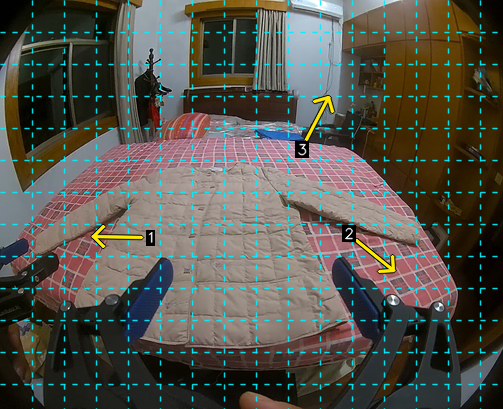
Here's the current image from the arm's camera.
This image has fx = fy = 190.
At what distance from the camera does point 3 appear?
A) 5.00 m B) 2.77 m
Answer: B) 2.77 m
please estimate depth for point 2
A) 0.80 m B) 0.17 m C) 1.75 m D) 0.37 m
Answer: D) 0.37 m
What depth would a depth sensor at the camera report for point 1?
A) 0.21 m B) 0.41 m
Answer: B) 0.41 m
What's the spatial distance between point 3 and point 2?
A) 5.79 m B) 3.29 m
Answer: B) 3.29 m
